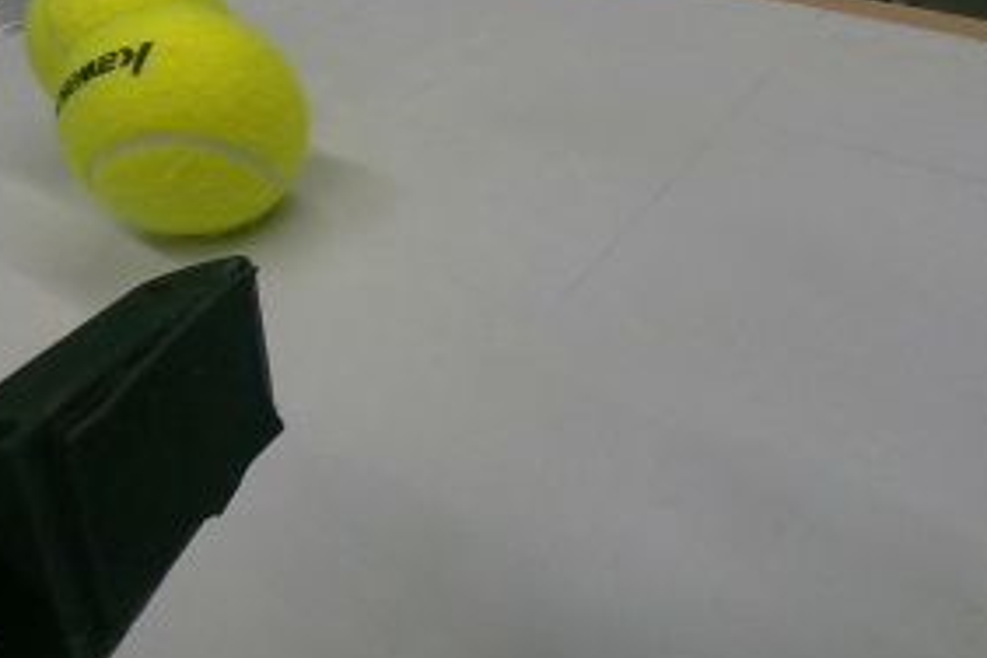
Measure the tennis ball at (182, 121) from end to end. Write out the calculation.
Real size ≈ 6.2 cm
Edge pixels: (182, 5), (182, 232)
Apparent size = 232 - 5 = 227 px
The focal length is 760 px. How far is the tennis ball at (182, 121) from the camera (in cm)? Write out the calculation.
Depth = focal length · real size / apparent size = 760 · 6.2 / 227 = 20.8 cm
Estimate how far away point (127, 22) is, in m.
0.20
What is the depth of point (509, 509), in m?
0.16
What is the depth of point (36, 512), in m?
0.06
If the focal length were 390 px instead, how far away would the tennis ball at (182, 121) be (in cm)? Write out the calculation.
Depth = focal length · real size / apparent size = 390 · 6.2 / 227 = 10.7 cm
